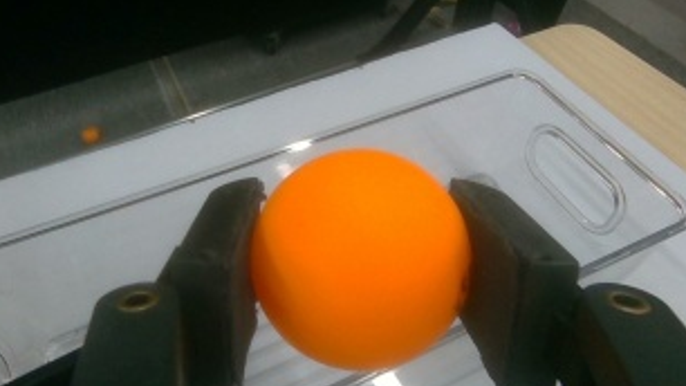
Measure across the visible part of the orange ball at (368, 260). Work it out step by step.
Real span ≈ 3.7 cm
Endpoints: (252, 260), (469, 260)
Apparent span = 469 - 252 = 217 px
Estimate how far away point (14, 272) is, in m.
0.19
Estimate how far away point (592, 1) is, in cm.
171.3
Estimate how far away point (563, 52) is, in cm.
39.5
